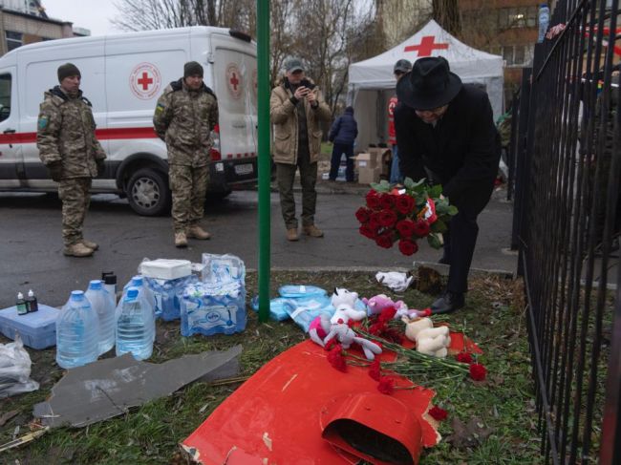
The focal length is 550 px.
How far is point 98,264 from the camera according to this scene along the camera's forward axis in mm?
5520

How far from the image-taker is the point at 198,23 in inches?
697

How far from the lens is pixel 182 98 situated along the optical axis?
19.7ft

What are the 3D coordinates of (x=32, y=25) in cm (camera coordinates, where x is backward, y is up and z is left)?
(-3622, 1370, 1841)

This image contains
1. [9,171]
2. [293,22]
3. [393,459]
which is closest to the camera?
[393,459]

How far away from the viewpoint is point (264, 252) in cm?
361

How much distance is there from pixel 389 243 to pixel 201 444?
1543 mm

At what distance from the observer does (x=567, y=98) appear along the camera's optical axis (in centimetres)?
210

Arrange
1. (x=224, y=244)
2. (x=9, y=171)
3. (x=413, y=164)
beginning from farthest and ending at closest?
(x=9, y=171) > (x=224, y=244) > (x=413, y=164)

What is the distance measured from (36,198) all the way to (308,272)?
787cm

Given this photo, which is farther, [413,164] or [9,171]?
[9,171]

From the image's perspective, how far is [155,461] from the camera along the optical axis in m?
2.19

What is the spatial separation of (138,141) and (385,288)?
202 inches

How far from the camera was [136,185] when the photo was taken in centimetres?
822

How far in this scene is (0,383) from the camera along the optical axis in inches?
105

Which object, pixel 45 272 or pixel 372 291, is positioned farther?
pixel 45 272

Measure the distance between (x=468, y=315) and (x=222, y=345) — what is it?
1669mm

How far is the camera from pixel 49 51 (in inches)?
326

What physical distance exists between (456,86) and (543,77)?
26.9 inches

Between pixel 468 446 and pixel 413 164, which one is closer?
pixel 468 446

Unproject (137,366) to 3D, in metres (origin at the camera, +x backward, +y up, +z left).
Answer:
(-2.78, -0.68, 0.88)

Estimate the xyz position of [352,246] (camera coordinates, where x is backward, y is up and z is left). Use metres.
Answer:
(-6.36, -0.17, -0.48)

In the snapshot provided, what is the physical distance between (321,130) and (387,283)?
2757mm
